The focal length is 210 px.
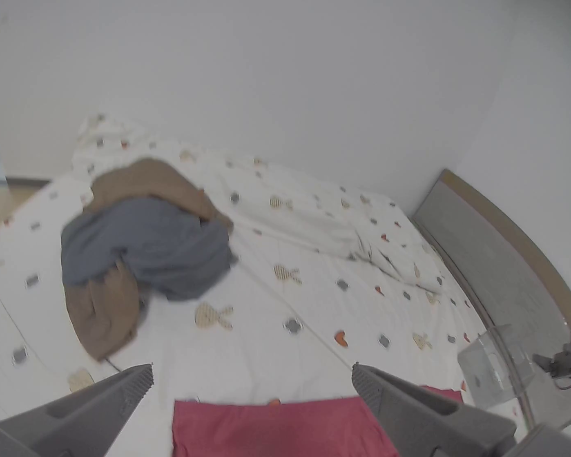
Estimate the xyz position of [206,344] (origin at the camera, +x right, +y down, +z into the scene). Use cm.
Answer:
(-14.2, 21.3, 33.5)

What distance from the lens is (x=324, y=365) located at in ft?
1.262

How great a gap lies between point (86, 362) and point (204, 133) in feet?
3.321

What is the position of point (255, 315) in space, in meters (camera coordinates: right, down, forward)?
(-0.062, 0.186, 0.428)

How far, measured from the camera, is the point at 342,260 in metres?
0.718

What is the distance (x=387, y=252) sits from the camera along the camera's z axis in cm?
75.7

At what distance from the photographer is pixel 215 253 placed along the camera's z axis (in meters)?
0.419

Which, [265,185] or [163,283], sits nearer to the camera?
[163,283]

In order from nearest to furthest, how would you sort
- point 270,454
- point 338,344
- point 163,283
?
point 270,454 → point 163,283 → point 338,344

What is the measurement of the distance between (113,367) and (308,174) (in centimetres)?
112.3

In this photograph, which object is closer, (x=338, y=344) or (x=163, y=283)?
(x=163, y=283)

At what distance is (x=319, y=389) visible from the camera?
338mm

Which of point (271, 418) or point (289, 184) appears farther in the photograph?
point (289, 184)

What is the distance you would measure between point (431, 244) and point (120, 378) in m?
1.544

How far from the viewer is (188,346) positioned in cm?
31.8

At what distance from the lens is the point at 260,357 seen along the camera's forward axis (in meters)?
0.354

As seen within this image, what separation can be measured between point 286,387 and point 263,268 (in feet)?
0.993

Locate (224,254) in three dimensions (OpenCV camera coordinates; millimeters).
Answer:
(-135, 55, 452)

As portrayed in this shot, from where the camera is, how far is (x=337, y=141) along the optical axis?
3.534 ft

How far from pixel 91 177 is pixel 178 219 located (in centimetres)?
54.1

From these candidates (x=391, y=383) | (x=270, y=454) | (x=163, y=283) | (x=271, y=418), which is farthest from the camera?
(x=163, y=283)

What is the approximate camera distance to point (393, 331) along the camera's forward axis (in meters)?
0.531

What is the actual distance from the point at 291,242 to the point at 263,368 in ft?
1.373
